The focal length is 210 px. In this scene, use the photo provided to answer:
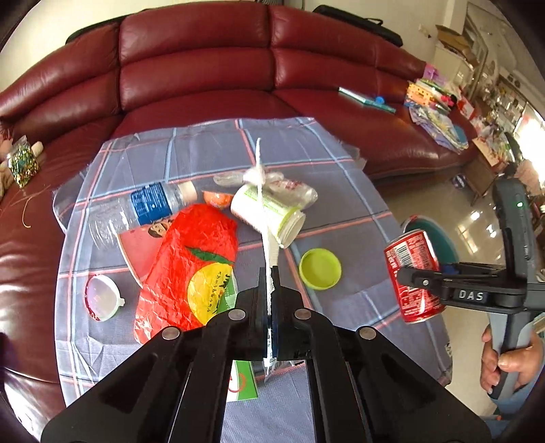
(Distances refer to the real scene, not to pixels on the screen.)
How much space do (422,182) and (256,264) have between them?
114.3 centimetres

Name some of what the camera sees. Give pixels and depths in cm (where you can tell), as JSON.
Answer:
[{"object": "white paper napkin", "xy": [267, 239]}, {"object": "dark red leather sofa", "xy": [204, 68], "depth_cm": 68.2}, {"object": "clear plastic bottle", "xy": [136, 208]}, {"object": "green lid", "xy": [320, 269], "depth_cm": 26.2}, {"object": "clear lid", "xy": [102, 296]}, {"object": "crumpled plastic bag", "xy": [290, 189], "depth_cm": 30.2}]

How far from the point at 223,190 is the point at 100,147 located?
527mm

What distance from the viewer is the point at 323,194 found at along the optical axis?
1.137 ft

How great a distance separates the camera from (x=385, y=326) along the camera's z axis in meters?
0.220

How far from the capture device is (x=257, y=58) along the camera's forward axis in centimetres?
74.4

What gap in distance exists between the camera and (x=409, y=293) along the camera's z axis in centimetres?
16.8

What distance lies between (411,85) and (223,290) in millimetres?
1665

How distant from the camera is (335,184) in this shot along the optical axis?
36.5cm

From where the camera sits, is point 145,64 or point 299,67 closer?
point 145,64

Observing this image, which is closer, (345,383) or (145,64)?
(345,383)

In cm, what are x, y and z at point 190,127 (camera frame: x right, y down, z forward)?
(-19.1, -23.8, 47.1)

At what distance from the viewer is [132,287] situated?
220 millimetres

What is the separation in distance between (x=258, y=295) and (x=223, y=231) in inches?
6.10

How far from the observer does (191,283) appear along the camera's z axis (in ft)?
0.597

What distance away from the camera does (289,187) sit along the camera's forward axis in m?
0.305

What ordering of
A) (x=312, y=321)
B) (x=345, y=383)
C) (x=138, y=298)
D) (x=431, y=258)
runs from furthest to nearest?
(x=138, y=298) → (x=431, y=258) → (x=312, y=321) → (x=345, y=383)

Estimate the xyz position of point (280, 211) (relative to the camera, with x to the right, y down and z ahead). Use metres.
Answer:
(0.017, -0.012, 0.248)
